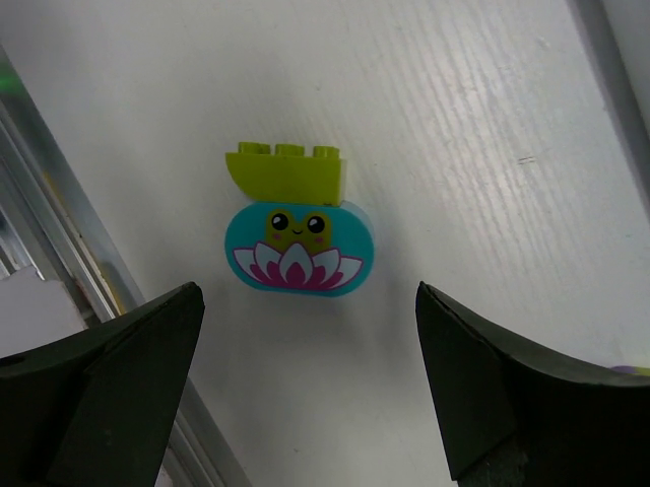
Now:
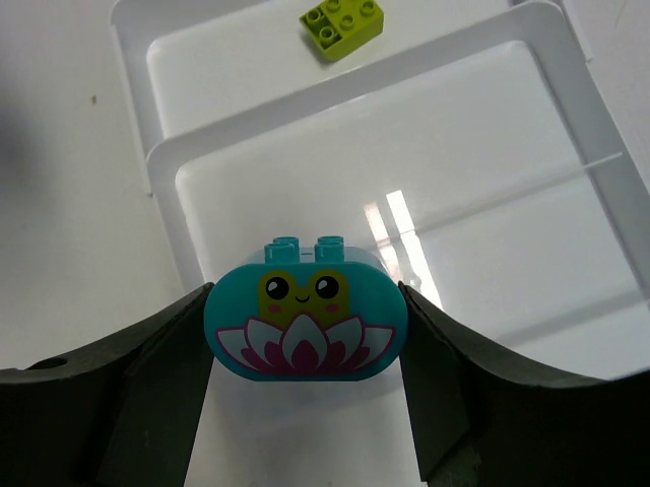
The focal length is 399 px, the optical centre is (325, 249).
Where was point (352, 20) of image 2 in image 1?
out of view
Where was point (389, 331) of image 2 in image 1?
moved
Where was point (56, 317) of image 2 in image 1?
[348, 110]
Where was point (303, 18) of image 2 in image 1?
out of view
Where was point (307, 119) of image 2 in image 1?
out of view
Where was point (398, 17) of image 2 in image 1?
out of view
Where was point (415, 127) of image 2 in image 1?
out of view
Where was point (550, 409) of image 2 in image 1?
on the gripper
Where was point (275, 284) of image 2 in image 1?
moved
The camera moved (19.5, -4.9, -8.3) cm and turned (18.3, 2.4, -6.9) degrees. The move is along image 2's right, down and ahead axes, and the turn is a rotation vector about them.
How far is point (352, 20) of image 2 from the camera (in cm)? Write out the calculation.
Same point in image 1: out of view, so can't triangulate
Depth by eye ≈ 25.6 cm
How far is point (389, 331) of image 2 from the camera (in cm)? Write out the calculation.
Same point in image 1: it moved, so can't triangulate
Depth by eye ≈ 12.1 cm
